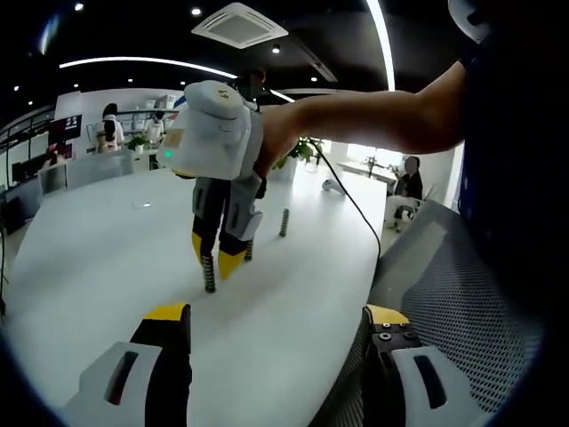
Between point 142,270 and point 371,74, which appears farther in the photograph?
point 371,74

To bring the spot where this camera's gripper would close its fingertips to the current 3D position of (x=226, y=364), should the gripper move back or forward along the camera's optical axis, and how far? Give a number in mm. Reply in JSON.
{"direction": "forward", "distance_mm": 22}

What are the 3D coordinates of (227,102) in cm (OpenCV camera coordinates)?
(-3.5, -7.6, 10.0)

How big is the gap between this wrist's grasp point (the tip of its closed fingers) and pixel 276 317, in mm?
109

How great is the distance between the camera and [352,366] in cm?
14.8

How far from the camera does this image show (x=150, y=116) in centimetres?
367.2

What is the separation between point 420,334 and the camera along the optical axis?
0.411ft

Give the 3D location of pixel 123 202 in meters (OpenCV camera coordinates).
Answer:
(-0.519, -0.060, 0.450)

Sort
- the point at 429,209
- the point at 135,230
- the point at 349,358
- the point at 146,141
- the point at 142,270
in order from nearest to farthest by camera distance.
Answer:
the point at 349,358, the point at 142,270, the point at 429,209, the point at 135,230, the point at 146,141

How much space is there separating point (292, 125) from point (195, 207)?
0.15 meters

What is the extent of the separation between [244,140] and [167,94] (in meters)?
6.04

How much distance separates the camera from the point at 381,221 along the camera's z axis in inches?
23.40

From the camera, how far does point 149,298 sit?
186 millimetres

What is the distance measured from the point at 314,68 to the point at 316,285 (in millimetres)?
5015

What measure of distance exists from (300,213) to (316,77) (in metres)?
5.20

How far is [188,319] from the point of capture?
3.43 inches

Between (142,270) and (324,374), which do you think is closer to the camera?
(324,374)

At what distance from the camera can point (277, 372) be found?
0.14 meters

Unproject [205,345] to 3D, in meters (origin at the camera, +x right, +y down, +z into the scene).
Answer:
(-0.079, 0.130, 0.152)

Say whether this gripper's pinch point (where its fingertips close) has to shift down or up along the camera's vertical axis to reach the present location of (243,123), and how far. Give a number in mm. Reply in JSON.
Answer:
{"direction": "up", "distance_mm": 130}

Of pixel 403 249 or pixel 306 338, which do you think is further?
pixel 403 249

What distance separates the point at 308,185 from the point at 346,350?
0.85 m

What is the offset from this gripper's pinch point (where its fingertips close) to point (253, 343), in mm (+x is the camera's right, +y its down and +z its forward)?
(-33, 71, 51)

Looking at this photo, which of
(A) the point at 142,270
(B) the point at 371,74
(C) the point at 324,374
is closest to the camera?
(C) the point at 324,374

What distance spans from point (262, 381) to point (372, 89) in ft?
18.26

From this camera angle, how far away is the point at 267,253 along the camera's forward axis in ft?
1.10

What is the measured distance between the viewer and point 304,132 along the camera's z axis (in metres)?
0.20
